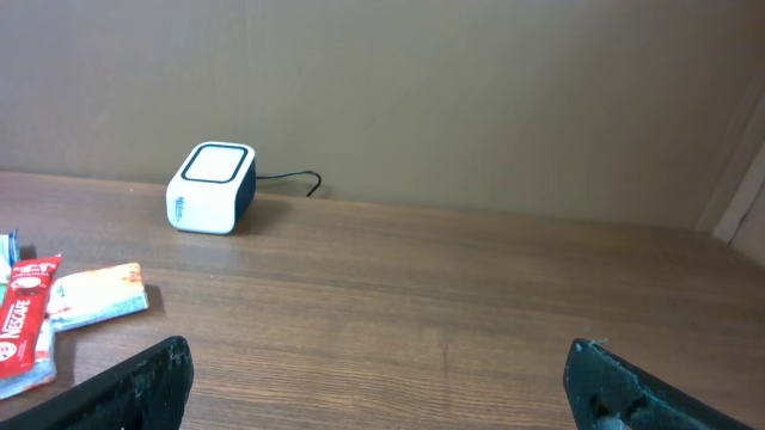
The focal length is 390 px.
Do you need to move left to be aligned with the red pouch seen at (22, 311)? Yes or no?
yes

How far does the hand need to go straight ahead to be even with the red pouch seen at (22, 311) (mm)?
168 mm along the approach axis.

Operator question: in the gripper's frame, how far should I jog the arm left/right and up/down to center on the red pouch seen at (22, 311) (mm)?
It's 281 mm left and 123 mm down in the gripper's frame.

